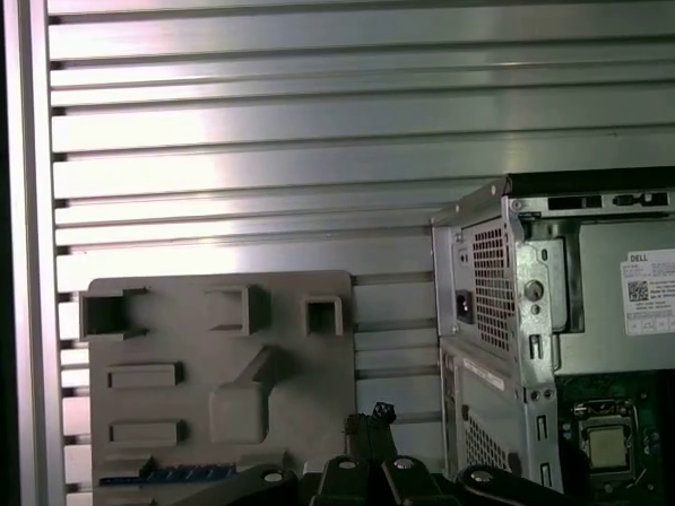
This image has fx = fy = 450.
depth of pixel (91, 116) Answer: The depth is 38.2cm.
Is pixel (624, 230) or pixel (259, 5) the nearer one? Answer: Pixel (624, 230) is closest.
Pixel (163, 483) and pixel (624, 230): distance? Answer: They're about 37.7cm apart.
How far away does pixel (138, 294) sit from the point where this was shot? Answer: About 36.5cm.
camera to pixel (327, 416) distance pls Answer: Its depth is about 36.8cm.
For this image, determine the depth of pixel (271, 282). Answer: I'd estimate 37.3cm.
